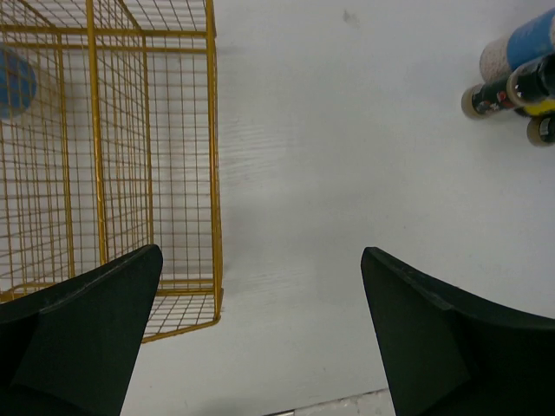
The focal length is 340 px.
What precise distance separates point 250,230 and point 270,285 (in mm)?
67

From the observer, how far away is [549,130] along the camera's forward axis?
38.0 cm

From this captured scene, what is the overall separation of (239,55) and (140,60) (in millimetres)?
104

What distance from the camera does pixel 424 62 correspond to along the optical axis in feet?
1.266

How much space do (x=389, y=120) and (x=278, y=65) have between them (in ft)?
0.460

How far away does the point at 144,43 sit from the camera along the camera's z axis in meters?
0.346

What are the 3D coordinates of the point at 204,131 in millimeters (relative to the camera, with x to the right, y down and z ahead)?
(-75, -89, 367)

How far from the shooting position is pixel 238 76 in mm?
366

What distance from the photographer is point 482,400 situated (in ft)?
0.222

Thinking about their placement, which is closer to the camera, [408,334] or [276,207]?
[408,334]

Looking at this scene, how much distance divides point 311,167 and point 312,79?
0.320 ft

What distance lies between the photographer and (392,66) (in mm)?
382

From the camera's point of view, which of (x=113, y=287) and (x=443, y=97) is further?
(x=443, y=97)

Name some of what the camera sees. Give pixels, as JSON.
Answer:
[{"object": "gold wire rack", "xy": [147, 156]}]

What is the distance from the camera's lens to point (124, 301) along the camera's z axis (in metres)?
0.113

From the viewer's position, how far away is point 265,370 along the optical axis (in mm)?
394

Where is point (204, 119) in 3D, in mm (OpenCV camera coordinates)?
(-75, -102, 366)

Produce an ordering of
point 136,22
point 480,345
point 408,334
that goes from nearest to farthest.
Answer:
point 480,345 < point 408,334 < point 136,22
